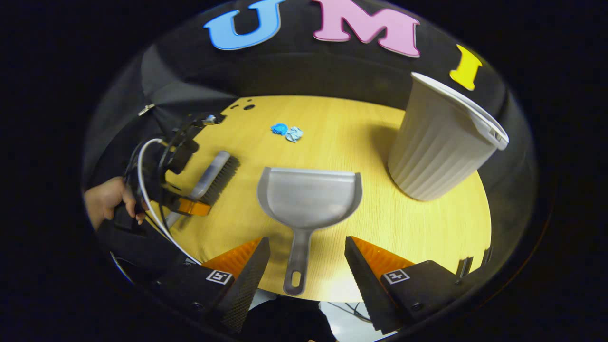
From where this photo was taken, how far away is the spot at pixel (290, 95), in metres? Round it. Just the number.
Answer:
0.63
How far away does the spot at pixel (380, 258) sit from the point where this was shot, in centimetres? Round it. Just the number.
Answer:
9
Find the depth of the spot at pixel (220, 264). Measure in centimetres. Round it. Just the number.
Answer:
8
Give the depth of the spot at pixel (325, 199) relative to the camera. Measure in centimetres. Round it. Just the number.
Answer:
30
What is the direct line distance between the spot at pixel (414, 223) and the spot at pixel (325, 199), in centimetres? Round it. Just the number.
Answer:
21
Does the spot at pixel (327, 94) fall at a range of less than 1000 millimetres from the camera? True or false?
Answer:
true
